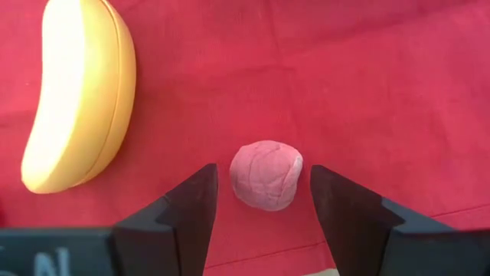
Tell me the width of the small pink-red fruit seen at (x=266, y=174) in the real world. Around 31 mm.
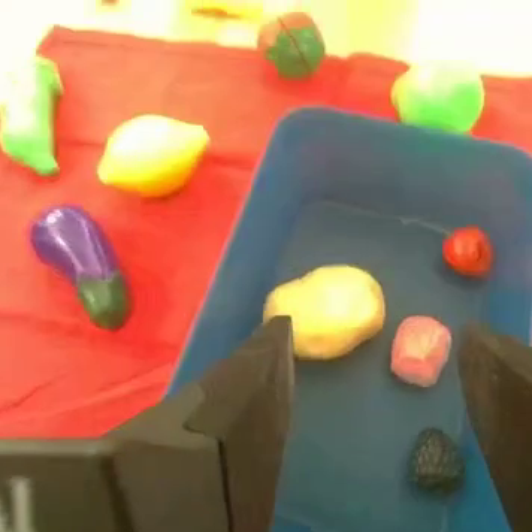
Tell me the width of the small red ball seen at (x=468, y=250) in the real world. Around 24 mm.
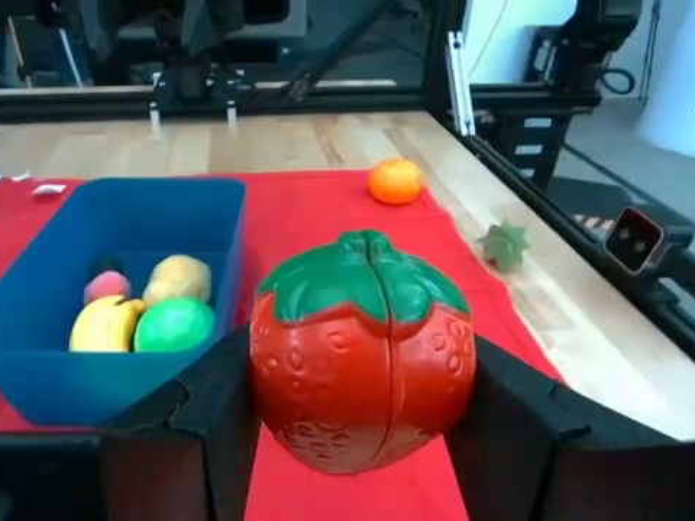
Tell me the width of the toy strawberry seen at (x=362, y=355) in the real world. Around 42 mm.
